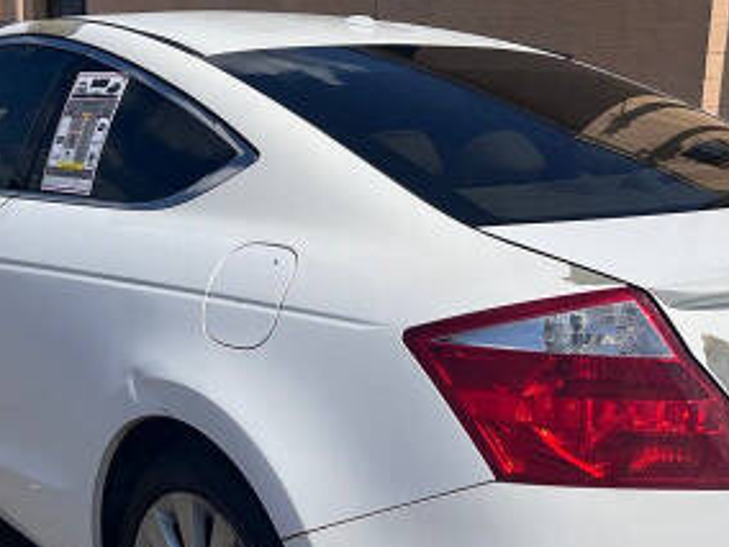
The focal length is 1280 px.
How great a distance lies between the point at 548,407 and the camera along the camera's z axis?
79.9 inches

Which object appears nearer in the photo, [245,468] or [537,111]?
[245,468]

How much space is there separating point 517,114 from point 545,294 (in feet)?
3.31

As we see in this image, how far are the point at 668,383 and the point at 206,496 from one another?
965mm

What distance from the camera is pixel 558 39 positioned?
1130 centimetres

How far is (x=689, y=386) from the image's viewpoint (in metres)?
2.02

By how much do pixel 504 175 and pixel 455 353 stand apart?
0.65 meters

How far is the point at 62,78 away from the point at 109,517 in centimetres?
118

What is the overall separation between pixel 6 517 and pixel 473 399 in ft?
5.76

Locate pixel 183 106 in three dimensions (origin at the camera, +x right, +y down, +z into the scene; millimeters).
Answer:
(-412, -377, 2969)

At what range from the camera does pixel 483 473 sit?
2.03 m

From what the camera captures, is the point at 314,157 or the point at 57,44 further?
the point at 57,44

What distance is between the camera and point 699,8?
1016cm

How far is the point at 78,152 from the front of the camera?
10.5 feet

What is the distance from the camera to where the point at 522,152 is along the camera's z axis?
2789mm

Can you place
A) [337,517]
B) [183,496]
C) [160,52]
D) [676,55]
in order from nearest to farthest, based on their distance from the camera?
[337,517] → [183,496] → [160,52] → [676,55]

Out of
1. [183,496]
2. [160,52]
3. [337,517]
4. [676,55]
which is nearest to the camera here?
[337,517]

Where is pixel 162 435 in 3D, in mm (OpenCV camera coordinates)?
(-427, 343, 2701)

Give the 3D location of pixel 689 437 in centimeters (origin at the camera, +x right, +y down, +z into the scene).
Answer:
(52, 26, 201)

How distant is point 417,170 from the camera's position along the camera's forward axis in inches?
101

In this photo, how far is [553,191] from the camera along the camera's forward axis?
8.50 feet

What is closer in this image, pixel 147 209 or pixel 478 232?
pixel 478 232

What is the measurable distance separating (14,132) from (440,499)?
1934mm
